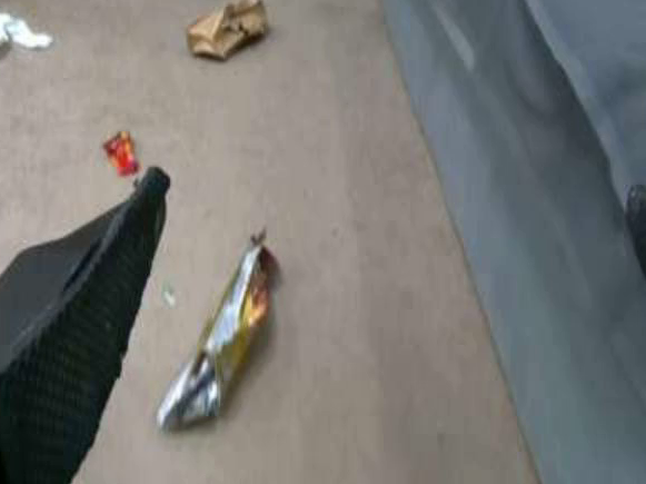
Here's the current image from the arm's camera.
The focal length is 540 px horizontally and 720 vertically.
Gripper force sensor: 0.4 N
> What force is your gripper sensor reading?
0.4 N
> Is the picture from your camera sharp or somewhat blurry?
Somewhat blurry
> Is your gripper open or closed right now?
Open
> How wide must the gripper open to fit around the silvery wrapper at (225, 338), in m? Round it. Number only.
0.05
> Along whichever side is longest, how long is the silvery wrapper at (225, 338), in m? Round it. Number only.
0.19
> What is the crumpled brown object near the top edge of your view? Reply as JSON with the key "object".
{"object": "crumpled brown paper or paper bag"}
